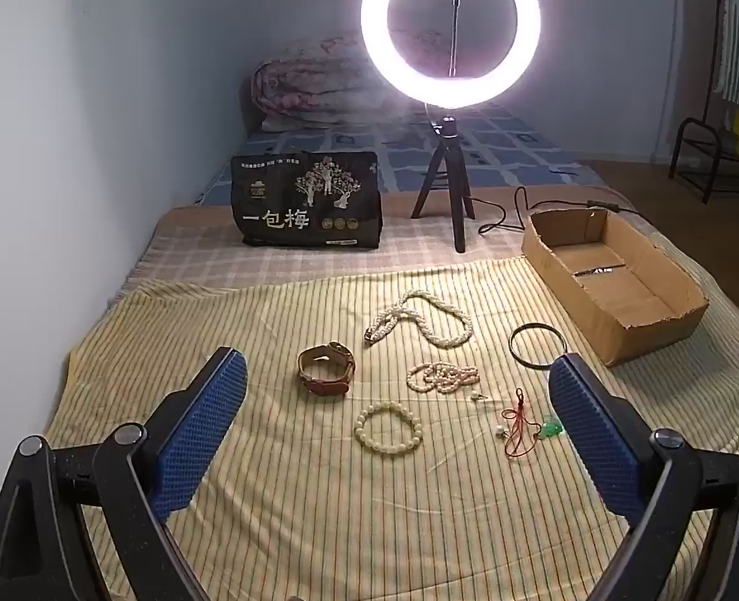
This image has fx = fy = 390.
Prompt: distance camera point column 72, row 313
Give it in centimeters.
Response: About 41.1 cm.

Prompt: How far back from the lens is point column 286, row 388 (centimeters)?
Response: About 39.7 cm.

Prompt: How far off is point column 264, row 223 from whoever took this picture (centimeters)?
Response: About 58.9 cm.

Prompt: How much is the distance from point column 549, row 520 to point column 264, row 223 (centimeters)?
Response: About 54.4 cm.

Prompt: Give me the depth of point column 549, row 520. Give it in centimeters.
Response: About 26.6 cm.

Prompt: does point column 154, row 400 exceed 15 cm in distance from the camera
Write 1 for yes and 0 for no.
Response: 1

